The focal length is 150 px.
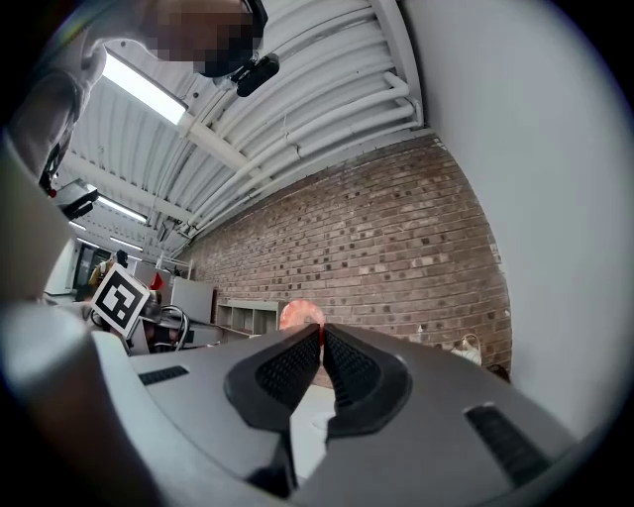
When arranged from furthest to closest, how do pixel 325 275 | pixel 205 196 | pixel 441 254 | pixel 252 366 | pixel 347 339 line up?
1. pixel 205 196
2. pixel 325 275
3. pixel 441 254
4. pixel 347 339
5. pixel 252 366

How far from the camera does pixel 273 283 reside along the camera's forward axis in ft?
4.065

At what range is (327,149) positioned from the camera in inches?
48.10

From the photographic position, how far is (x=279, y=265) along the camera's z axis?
1268 millimetres

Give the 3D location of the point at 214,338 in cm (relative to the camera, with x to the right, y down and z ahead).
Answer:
(-16.6, 13.7, 18.9)

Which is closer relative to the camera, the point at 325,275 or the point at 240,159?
the point at 325,275

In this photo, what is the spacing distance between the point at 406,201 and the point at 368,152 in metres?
0.655

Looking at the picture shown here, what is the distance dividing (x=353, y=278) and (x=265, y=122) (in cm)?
169.8

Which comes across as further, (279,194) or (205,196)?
(205,196)

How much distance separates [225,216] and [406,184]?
8.201 feet

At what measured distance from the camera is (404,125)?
88.8 centimetres

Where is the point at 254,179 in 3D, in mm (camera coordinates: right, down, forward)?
(-712, -776, 1459)

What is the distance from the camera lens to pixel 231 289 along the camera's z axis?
154.7 centimetres

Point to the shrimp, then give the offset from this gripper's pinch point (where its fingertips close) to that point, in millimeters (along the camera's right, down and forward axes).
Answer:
(300, 315), offset (-9, 0, 12)

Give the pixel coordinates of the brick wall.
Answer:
(396, 238)

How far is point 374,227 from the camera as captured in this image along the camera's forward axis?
3.143ft

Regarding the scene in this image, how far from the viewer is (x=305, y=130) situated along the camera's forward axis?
3.282 feet

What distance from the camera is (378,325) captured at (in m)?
0.764

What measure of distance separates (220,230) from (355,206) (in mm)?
2228
